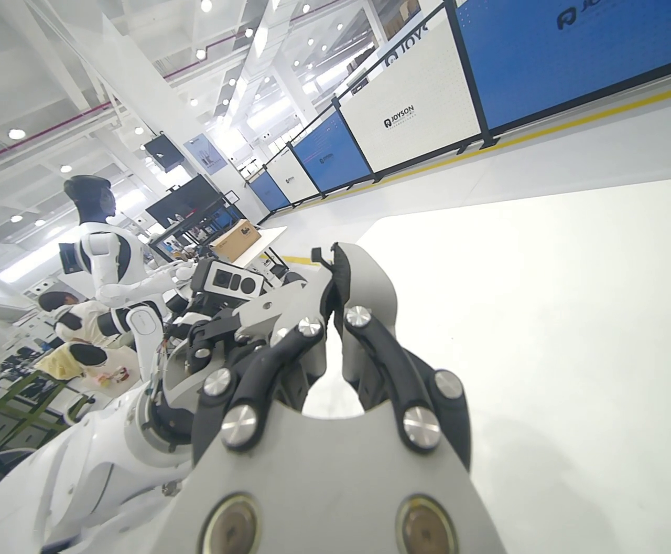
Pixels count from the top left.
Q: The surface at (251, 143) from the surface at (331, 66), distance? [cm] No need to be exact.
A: 248 cm.
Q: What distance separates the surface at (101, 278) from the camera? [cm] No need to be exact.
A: 93 cm.
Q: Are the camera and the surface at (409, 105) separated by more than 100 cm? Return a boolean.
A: True
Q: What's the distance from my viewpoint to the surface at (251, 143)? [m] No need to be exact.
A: 5.30 m.
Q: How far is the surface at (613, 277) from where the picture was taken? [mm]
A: 255 mm.
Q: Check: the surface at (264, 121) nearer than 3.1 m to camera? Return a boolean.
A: False
